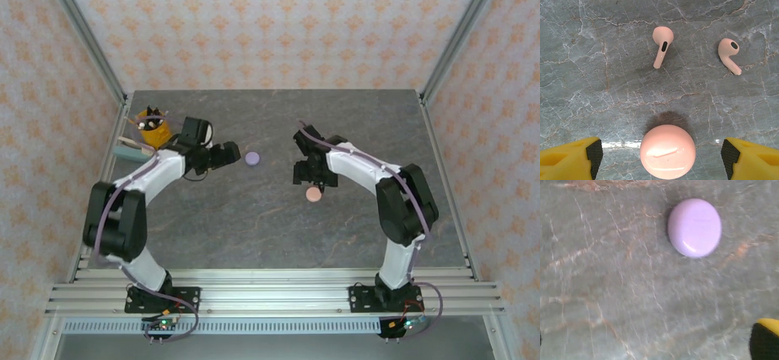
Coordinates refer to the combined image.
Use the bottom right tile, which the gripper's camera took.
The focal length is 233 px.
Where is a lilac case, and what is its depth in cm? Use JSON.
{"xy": [695, 228], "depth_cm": 18.7}
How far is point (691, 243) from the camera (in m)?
0.19
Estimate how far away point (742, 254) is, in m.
0.24
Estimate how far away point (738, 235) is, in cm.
23.6
